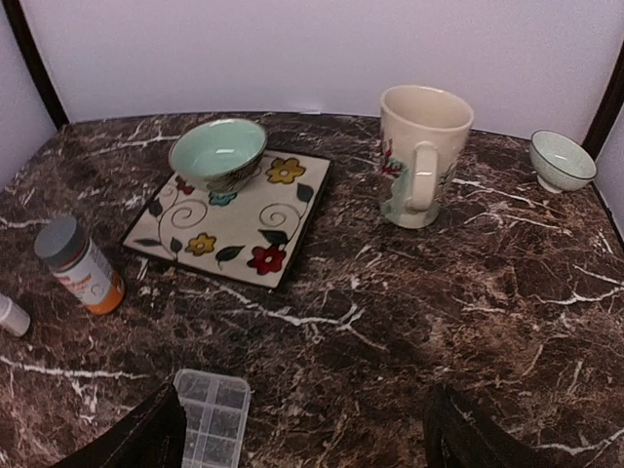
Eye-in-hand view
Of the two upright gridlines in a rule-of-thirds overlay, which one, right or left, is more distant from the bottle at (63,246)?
Right
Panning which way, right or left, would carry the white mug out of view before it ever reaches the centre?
Left
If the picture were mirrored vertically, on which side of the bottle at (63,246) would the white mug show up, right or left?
Right
